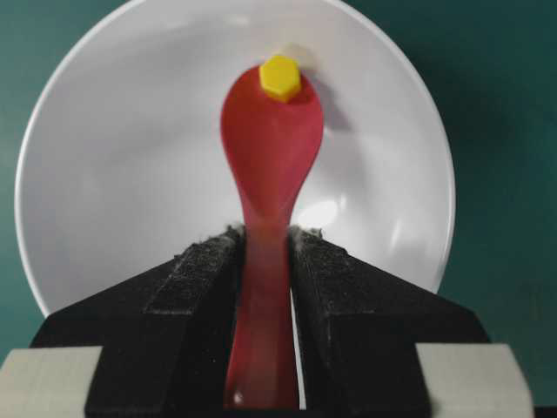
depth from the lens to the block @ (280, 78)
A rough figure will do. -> around 20 cm
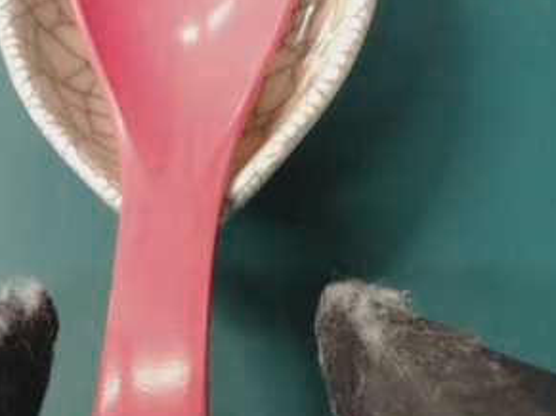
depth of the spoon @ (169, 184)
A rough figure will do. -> around 17 cm
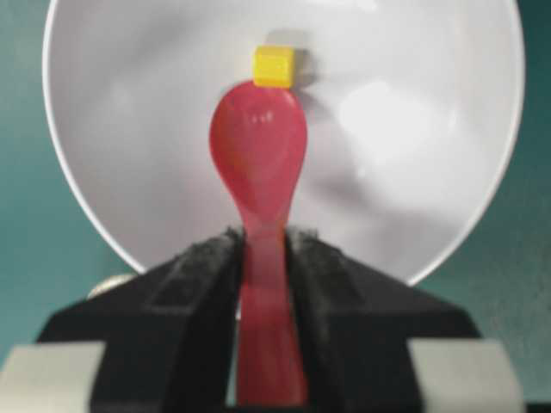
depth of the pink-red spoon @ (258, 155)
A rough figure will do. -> around 18 cm
